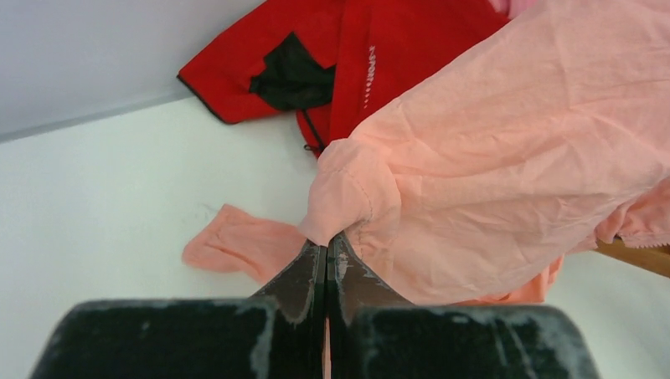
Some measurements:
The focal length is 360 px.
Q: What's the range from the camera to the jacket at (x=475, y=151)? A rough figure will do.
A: 158 mm.
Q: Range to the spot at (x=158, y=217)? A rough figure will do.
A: 529 mm.
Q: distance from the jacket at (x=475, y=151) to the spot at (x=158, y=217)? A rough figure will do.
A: 494 mm.
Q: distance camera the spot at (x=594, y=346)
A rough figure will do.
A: 496 mm.
